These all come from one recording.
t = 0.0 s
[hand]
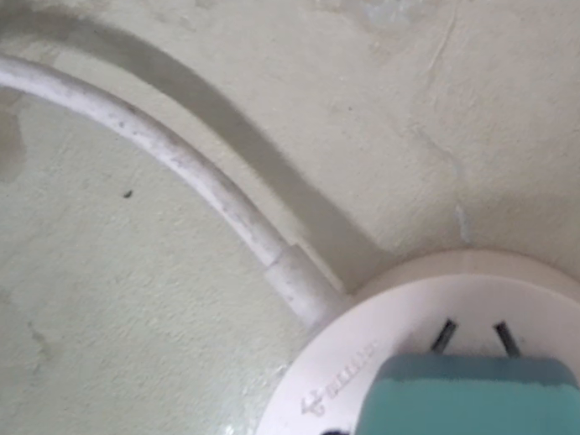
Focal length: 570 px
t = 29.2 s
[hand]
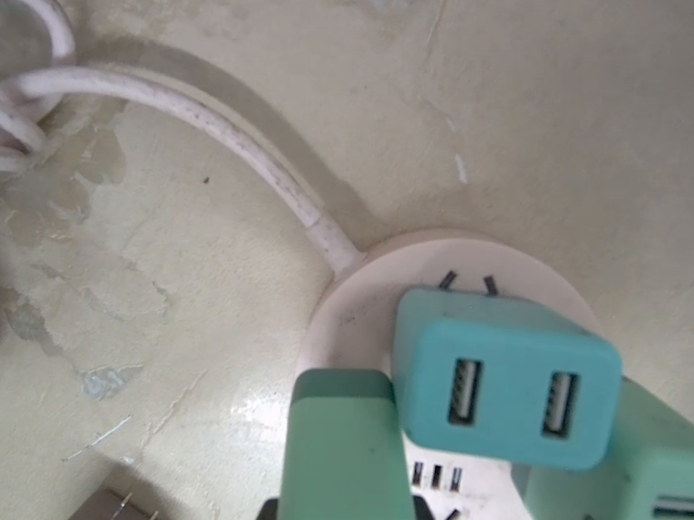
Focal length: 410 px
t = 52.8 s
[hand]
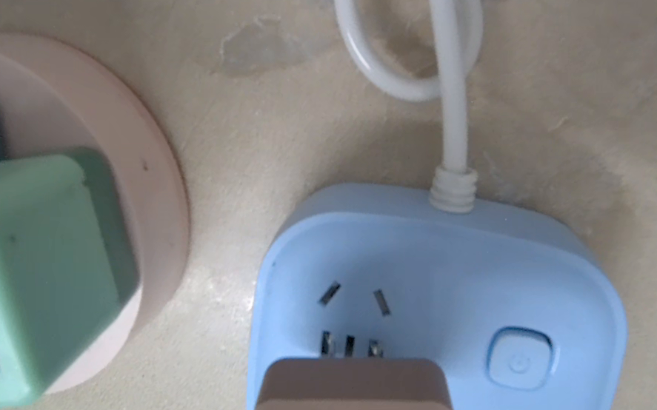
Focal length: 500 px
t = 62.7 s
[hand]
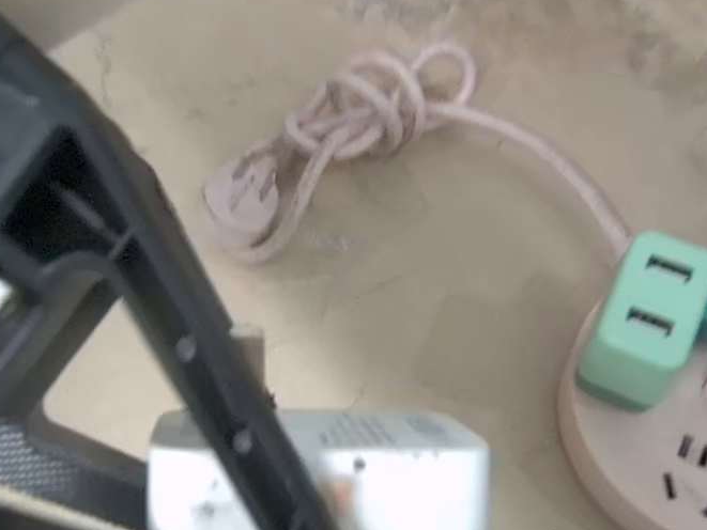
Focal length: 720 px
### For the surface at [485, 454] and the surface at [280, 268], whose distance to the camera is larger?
the surface at [280, 268]

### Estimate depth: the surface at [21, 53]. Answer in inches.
3.3in

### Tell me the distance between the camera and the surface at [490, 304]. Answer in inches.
12.4in

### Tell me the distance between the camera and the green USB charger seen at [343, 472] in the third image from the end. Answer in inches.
3.1in

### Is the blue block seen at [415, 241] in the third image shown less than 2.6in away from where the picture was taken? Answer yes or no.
no

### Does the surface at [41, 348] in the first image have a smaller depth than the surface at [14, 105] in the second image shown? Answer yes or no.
no

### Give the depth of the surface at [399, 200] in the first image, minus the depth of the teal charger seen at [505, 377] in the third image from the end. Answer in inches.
2.8in

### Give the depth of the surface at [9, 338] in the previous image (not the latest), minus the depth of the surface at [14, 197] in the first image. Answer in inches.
-3.5in

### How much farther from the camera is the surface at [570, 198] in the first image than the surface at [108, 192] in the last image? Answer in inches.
1.9in

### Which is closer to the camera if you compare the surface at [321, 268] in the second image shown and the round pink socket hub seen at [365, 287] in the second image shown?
the round pink socket hub seen at [365, 287] in the second image shown

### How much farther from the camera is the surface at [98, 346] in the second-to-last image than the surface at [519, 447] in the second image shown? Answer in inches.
2.7in

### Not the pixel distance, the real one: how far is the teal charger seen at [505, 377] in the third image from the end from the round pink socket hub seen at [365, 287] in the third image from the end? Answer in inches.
2.1in

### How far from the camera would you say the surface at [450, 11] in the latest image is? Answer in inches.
15.4in

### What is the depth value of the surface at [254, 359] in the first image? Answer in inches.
6.5in

